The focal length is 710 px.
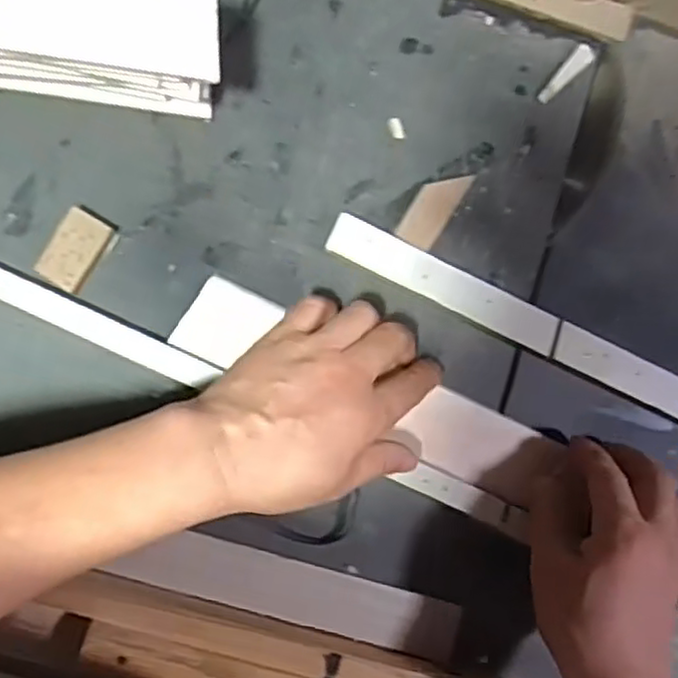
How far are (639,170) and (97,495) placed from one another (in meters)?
0.410

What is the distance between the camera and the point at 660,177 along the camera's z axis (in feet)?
1.639

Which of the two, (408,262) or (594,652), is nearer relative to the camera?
(594,652)

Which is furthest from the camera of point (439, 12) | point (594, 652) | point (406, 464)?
point (439, 12)

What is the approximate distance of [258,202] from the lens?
18.74 inches

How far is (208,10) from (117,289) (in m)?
0.182

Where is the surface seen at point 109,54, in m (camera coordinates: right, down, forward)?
(-0.125, -0.155, 0.387)

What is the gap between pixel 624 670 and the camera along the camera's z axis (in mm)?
377

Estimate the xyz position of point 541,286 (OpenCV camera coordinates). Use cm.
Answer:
(14.1, -3.6, 49.3)

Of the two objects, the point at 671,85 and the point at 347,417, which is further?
the point at 671,85

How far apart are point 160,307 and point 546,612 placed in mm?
303

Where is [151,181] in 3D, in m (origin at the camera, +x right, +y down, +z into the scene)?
(-0.124, -0.104, 0.470)

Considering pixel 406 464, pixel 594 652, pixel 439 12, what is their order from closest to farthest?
1. pixel 594 652
2. pixel 406 464
3. pixel 439 12

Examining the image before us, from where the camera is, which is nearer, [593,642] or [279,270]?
[593,642]

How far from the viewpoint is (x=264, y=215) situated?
0.476 meters

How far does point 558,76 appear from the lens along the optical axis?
49.5 centimetres

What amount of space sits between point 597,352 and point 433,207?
14.8 centimetres

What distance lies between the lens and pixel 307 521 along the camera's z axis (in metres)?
0.468

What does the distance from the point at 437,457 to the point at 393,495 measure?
0.039m

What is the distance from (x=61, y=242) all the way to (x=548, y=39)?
35.8 cm

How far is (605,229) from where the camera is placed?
49.5cm

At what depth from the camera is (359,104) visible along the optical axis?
484mm

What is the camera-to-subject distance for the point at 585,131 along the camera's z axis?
19.57 inches
